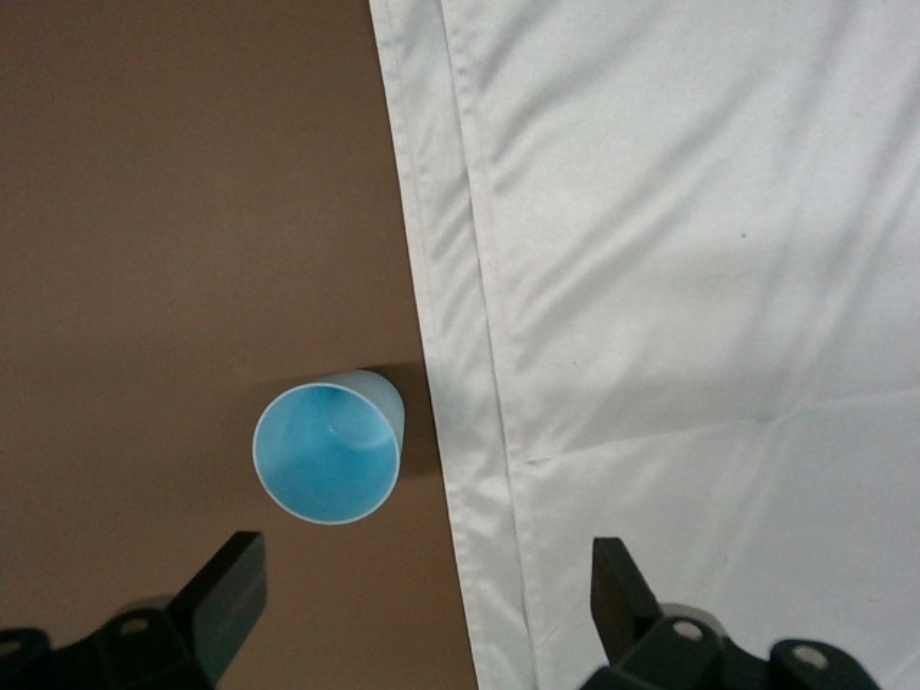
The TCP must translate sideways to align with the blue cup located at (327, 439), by 7.9 cm left.
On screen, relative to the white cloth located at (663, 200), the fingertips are lower.
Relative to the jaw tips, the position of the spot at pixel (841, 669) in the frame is lower.
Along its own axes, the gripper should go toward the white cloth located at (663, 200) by 12.9 cm right and 13.7 cm up.
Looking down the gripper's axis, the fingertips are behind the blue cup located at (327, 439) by 19.6 cm.
